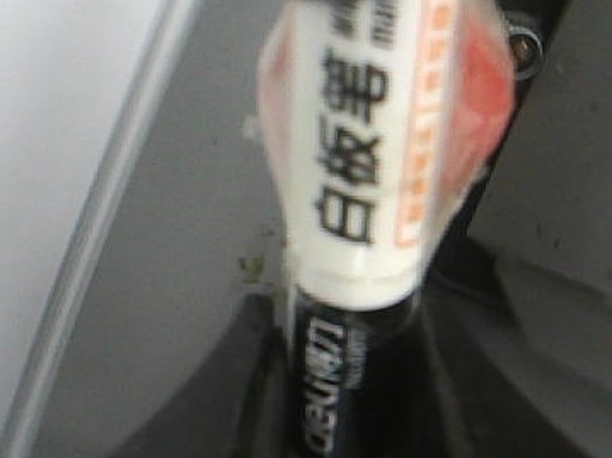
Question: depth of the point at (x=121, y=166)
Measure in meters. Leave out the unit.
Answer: 0.34

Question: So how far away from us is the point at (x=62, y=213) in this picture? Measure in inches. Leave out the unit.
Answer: 13

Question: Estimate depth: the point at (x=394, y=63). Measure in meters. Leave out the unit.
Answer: 0.08

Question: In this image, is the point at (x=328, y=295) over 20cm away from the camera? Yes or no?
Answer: no

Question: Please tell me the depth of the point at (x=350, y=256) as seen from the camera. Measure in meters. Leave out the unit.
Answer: 0.09

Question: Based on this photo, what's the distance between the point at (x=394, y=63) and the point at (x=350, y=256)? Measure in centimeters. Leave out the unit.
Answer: 2

